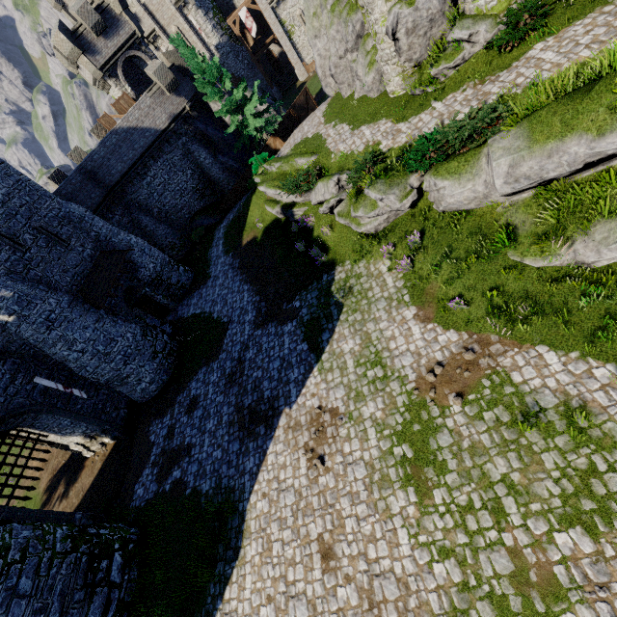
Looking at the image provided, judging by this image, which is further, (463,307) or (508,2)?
(508,2)

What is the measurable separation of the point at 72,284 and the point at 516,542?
23221 mm

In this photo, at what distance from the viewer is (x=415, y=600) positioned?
24.2 ft

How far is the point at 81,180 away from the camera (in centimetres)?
2488

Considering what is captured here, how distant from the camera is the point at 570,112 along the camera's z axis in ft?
26.2

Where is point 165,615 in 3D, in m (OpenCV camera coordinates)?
(-5.16, 11.06, 11.11)

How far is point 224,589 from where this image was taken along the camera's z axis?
10352mm

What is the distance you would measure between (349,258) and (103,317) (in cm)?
1497

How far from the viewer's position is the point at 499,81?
38.1 feet

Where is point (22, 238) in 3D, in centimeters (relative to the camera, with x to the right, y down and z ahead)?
(-1621, -396, 1750)

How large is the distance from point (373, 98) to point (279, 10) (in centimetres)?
2951

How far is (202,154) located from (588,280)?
30.7 m

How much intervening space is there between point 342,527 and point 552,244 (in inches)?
402

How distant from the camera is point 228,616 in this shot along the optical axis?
9.80 m

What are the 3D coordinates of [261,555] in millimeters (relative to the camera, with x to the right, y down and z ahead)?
(-1526, 8072, 10070)

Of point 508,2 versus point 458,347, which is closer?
point 458,347

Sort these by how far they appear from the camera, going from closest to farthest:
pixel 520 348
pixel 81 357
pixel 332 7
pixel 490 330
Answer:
pixel 520 348, pixel 490 330, pixel 81 357, pixel 332 7

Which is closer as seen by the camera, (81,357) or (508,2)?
(508,2)

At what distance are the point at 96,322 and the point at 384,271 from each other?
53.3 feet

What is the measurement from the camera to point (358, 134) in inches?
672

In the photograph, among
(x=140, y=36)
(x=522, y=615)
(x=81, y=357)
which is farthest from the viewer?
(x=140, y=36)

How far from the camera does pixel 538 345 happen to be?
867 cm

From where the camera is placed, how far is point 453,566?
7301 mm
